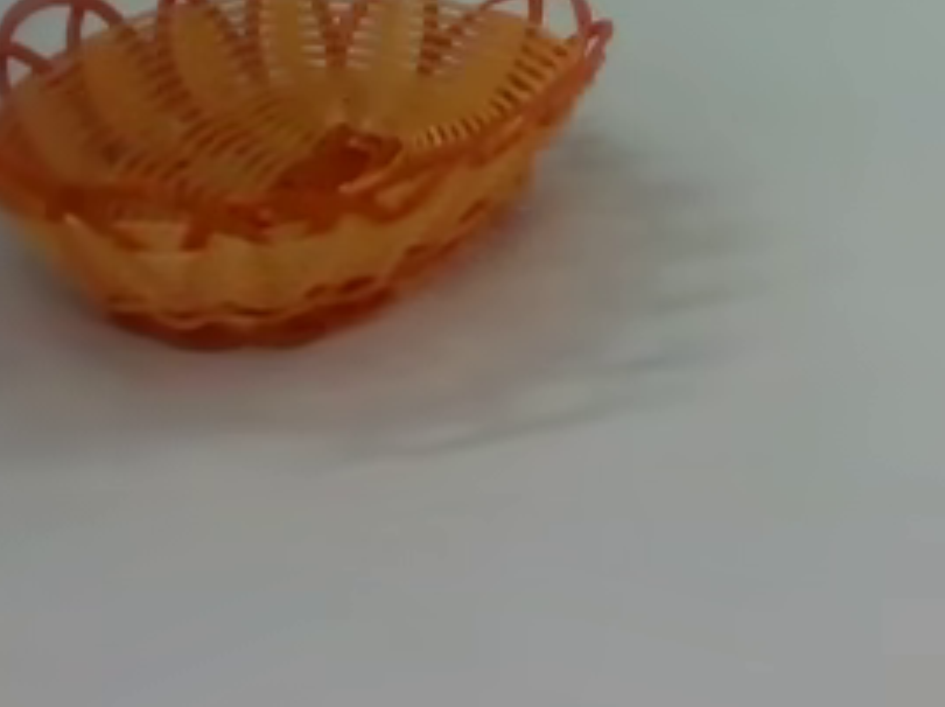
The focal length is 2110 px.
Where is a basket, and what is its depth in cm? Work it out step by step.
Location: (243, 162)
Edges: (7, 212), (602, 53)
Span in the image = sqrt((602 - 7)^2 + (212 - 53)^2) = 616 px
Actual span ≈ 13.1 cm
Depth = focal length * actual span / span in the image = 2110 * 13.1 / 616 = 44.9 cm
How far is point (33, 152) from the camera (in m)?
0.439
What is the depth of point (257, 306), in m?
0.411
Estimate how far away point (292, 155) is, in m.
0.466
